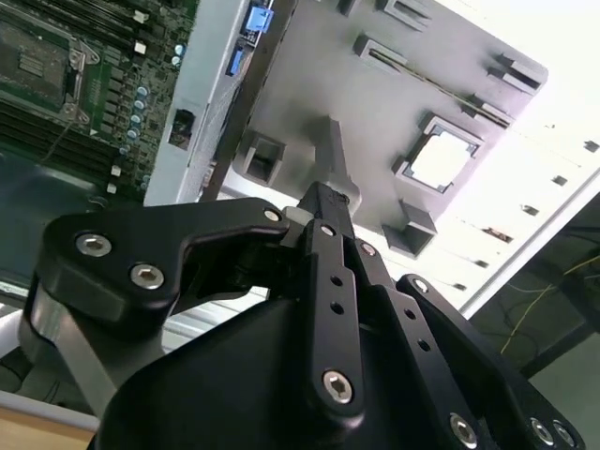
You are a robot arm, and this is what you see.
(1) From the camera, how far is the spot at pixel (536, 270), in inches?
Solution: 56.6 in
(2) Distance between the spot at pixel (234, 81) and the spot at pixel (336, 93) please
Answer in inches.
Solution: 4.4 in
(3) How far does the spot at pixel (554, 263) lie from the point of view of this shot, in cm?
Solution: 141.4 cm
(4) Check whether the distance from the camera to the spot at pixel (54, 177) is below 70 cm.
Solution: yep
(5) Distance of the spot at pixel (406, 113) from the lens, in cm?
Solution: 33.4 cm
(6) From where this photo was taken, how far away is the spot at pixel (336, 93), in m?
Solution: 0.326 m
